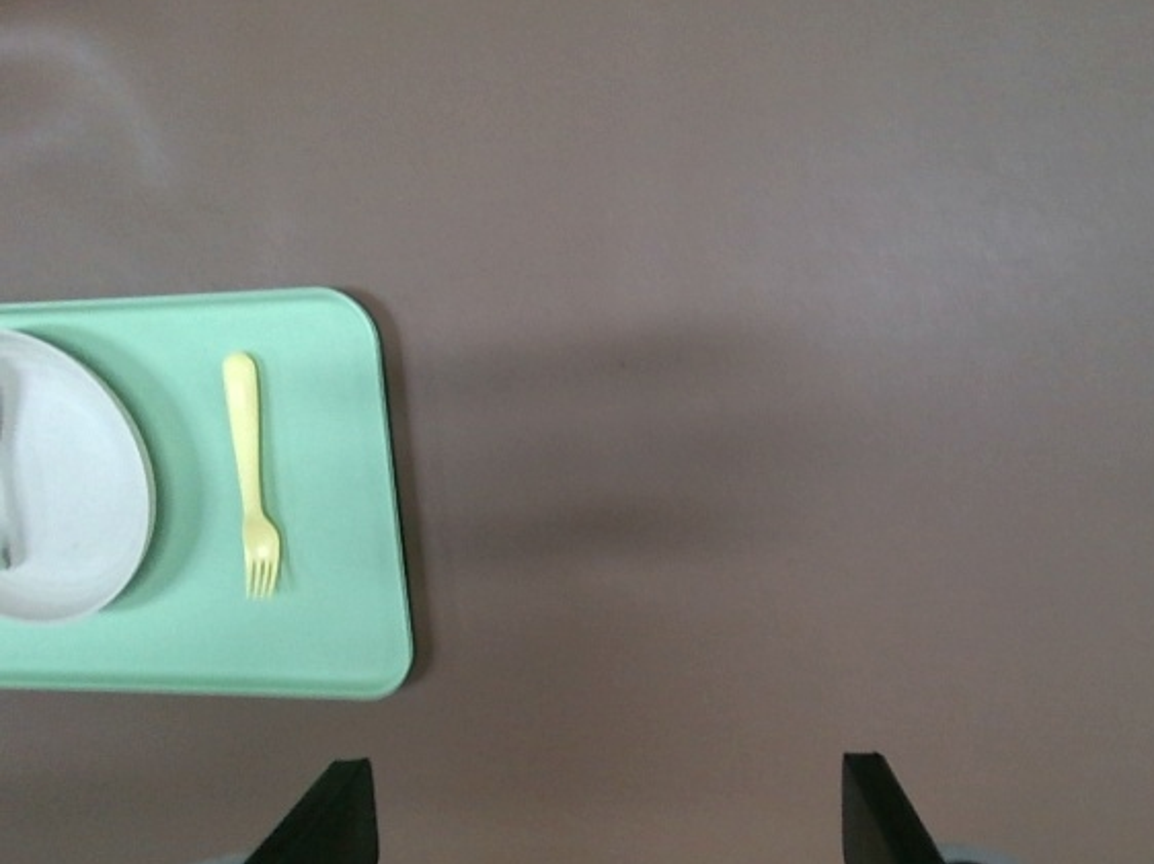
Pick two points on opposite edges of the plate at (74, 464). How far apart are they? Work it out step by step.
Real span ≈ 17.5 cm
Edges: (77, 362), (77, 616)
Apparent span = 616 − 362 = 254 px
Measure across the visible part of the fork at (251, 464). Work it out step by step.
Real span ≈ 16.1 cm
Edges: (240, 353), (266, 596)
Apparent span = √((266 − 240)² + (596 − 353)²) = 244 px
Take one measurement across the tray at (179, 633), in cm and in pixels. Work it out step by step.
Real span ≈ 27.3 cm
Edges: (206, 296), (206, 692)
Apparent span = 692 − 296 = 396 px
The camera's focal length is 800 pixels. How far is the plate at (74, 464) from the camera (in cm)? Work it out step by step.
Distance from the camera = focal length × real span / apparent span = 800 × 17.5 / 254 = 55.1 cm
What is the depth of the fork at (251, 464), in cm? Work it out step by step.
Distance from the camera = focal length × real span / apparent span = 800 × 16.1 / 244 = 52.8 cm
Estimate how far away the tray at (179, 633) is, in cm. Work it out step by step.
Distance from the camera = focal length × real span / apparent span = 800 × 27.3 / 396 = 55.2 cm
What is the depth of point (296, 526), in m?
0.517
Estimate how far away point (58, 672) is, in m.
0.567
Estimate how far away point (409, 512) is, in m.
0.508
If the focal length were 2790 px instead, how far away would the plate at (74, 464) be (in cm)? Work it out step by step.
Distance from the camera = focal length × real span / apparent span = 2790 × 17.5 / 254 = 192.2 cm
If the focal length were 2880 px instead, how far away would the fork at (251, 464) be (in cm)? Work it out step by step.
Distance from the camera = focal length × real span / apparent span = 2880 × 16.1 / 244 = 190.0 cm
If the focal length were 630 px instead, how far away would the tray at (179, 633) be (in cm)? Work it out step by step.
Distance from the camera = focal length × real span / apparent span = 630 × 27.3 / 396 = 43.4 cm
